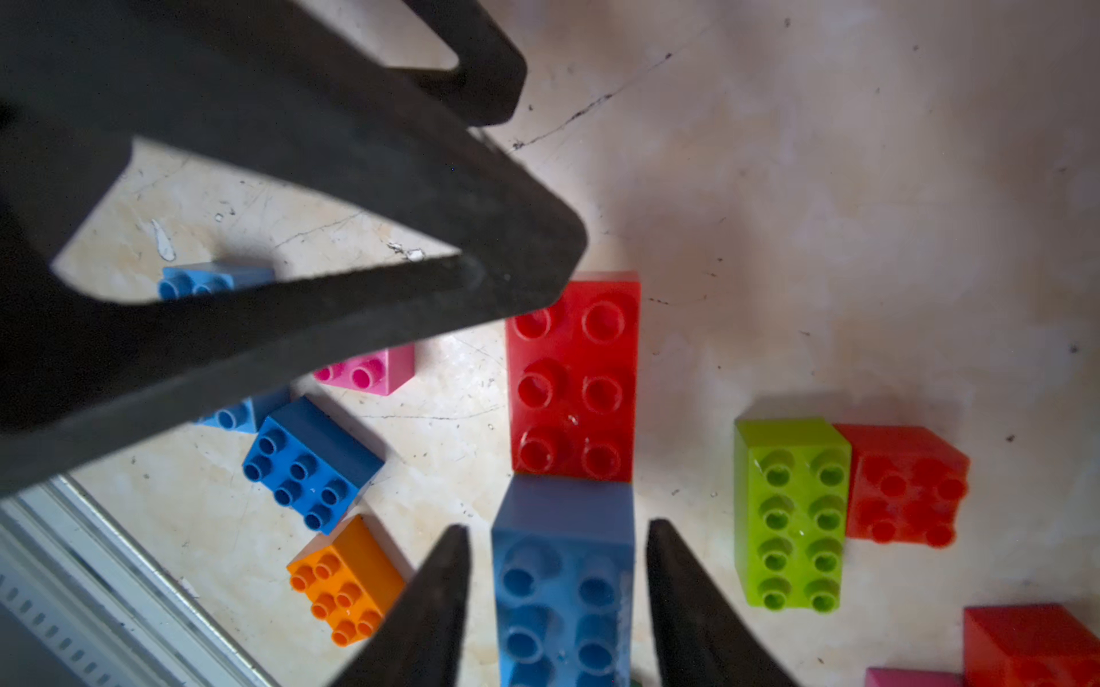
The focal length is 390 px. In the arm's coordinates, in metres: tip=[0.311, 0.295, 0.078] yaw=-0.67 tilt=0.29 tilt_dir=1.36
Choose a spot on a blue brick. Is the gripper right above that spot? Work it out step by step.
Blue brick: at (563, 528)
Where the gripper would land: (555, 558)
Offset right in the image ≈ 0.003 m
Offset up in the image ≈ 0.015 m
Image right, in the arm's axes = (cos(yaw), sin(yaw)) = (cos(-0.67), sin(-0.67)) = (0.784, -0.621)
Image up, in the arm's axes = (-sin(yaw), cos(yaw)) = (0.621, 0.784)
Move = offset right × image right + offset up × image up = 0.003 × (0.784, -0.621) + 0.015 × (0.621, 0.784) = (0.012, 0.010) m
Target = tip + move = (0.311, 0.295) + (0.012, 0.010) = (0.323, 0.305) m
Distance to move = √(0.012² + 0.010²) = 0.016 m
Lined up (within 0.02 m)? 0.016 < 0.02, so yes
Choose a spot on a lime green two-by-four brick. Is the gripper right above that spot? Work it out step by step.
Lime green two-by-four brick: at (792, 456)
Where the gripper would land: (555, 558)
Offset right in the image ≈ 0.075 m
Offset up in the image ≈ 0.006 m
Image right, in the arm's axes = (cos(yaw), sin(yaw)) = (cos(-0.67), sin(-0.67)) = (0.784, -0.621)
Image up, in the arm's axes = (-sin(yaw), cos(yaw)) = (0.621, 0.784)
Move = offset right × image right + offset up × image up = 0.075 × (0.784, -0.621) + 0.006 × (0.621, 0.784) = (0.063, -0.042) m
Target = tip + move = (0.311, 0.295) + (0.063, -0.042) = (0.374, 0.253) m
Distance to move = √(0.063² + (-0.042)²) = 0.076 m
Lined up (within 0.02 m)? 0.076 ≥ 0.02, so no
